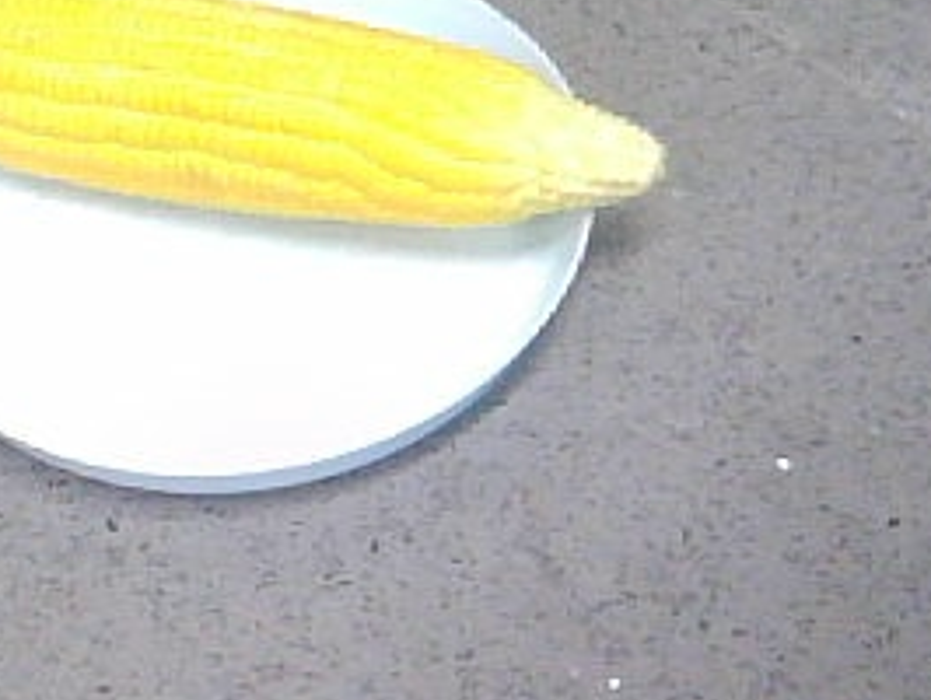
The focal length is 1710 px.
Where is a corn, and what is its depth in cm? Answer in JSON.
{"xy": [229, 103], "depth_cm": 40.5}
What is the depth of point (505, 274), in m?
0.419
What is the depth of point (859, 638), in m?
0.366
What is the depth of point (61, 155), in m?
0.428
